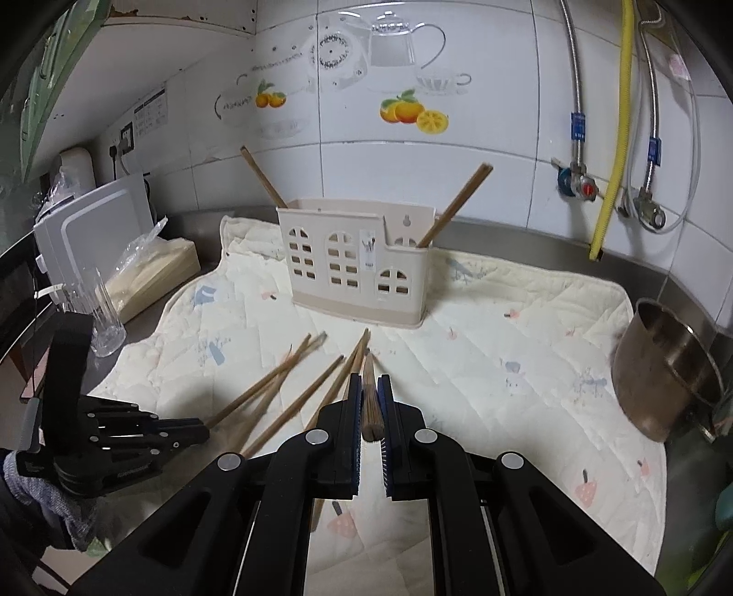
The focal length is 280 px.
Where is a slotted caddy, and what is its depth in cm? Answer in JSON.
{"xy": [355, 262], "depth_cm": 32.5}
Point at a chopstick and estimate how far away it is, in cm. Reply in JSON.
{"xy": [484, 168], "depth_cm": 19.8}
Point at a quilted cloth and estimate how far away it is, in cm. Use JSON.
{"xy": [505, 365], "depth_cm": 29.5}
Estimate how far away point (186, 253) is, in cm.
49.7
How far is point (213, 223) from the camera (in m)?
0.510
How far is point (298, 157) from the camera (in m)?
0.414
